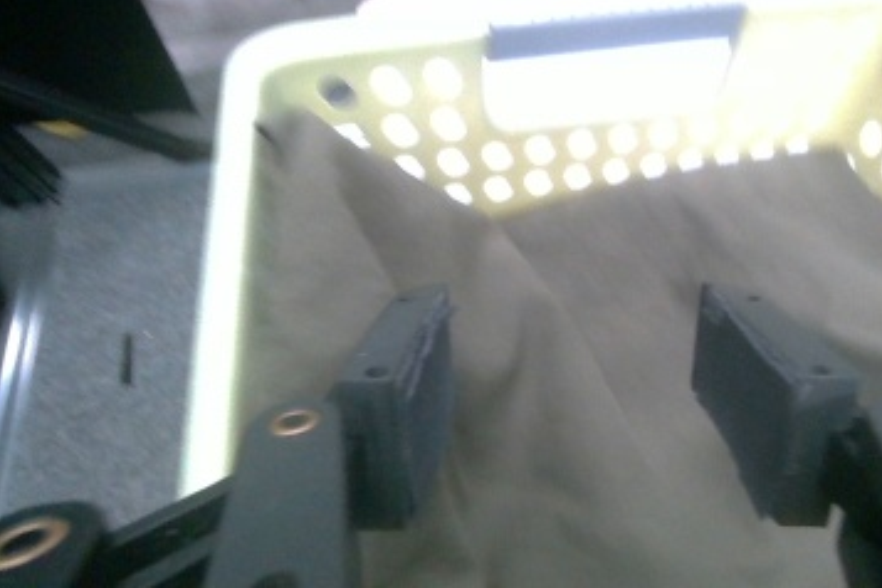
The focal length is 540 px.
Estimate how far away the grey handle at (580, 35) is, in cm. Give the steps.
Actual span ≈ 7.7 cm
Endpoints: (489, 44), (742, 20)
Span in pixels = √((742 − 489)² + (44 − 20)²) = 254 px
Distance from the camera = focal length × actual span ÷ span in pixels = 540 × 7.7 ÷ 254 = 16.4 cm
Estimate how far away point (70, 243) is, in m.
0.974
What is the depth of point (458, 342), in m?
0.152
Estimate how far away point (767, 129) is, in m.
0.198
